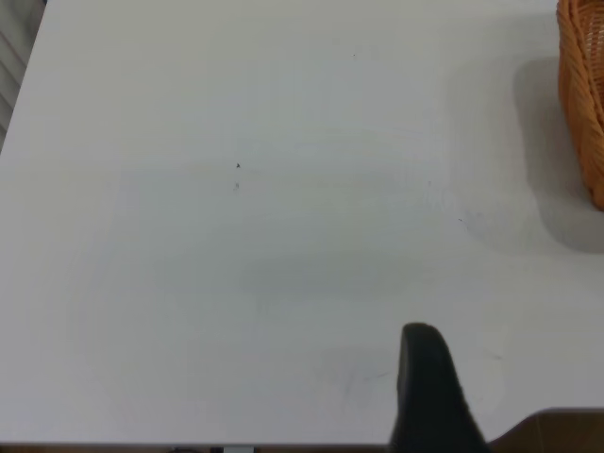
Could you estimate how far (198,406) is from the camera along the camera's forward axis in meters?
0.384

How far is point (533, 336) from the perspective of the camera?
1.335 ft

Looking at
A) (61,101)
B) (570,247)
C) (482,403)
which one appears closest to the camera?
(482,403)

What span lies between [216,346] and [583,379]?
0.250m

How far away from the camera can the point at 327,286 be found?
0.428m

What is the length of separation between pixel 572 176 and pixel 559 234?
0.060 metres

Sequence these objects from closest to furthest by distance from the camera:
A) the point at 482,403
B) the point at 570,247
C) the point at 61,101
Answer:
1. the point at 482,403
2. the point at 570,247
3. the point at 61,101

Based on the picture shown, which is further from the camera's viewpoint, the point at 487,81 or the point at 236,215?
the point at 487,81

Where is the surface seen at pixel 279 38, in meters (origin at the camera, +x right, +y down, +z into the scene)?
(-0.028, -0.189, 0.563)

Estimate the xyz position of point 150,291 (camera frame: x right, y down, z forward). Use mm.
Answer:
(-117, 43, 429)

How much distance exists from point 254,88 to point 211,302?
8.42 inches

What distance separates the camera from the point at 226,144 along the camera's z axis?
498 mm

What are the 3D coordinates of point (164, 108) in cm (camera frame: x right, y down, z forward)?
(-12.9, -11.2, 52.1)

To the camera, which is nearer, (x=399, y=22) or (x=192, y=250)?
(x=192, y=250)

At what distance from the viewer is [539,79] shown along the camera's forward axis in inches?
21.07

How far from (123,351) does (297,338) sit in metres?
0.122

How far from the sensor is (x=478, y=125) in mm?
508

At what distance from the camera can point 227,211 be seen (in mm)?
463

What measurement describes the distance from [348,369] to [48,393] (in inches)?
7.95

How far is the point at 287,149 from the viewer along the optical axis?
1.624 feet

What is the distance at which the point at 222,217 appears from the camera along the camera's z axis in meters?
0.461

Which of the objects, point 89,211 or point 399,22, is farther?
point 399,22
